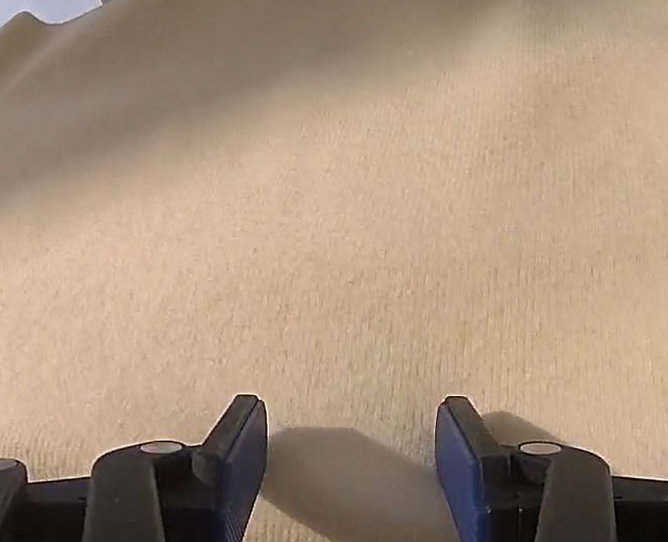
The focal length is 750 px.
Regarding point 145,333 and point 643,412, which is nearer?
point 643,412

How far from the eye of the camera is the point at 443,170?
8.44 inches

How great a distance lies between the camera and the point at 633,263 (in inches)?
6.81

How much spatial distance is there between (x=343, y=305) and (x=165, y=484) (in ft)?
0.31

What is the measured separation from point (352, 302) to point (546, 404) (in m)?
0.06

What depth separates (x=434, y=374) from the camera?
0.548ft

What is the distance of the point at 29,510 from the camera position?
8.4 cm

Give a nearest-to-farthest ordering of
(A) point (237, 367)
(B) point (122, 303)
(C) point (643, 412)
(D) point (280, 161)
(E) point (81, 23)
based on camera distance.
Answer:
(C) point (643, 412) → (A) point (237, 367) → (B) point (122, 303) → (D) point (280, 161) → (E) point (81, 23)

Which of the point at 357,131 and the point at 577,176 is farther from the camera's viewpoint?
the point at 357,131

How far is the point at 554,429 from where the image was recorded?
0.15 metres

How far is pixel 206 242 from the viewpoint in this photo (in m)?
0.21

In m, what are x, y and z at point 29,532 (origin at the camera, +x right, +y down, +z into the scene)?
(-0.038, 0.033, 0.085)

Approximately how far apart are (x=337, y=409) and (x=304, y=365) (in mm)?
15

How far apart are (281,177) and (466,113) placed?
61 mm

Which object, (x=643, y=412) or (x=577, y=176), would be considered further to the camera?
(x=577, y=176)

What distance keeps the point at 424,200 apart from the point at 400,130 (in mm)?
36

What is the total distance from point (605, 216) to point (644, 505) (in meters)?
0.11

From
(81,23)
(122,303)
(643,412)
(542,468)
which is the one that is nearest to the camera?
(542,468)

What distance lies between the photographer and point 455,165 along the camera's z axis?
0.705 ft

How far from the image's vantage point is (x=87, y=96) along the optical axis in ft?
0.98

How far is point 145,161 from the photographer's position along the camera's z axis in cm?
25.4

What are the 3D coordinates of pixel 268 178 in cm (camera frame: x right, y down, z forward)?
(-2.0, -2.8, 23.0)

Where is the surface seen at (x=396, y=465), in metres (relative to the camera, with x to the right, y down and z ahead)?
(0.013, 0.040, 0.154)
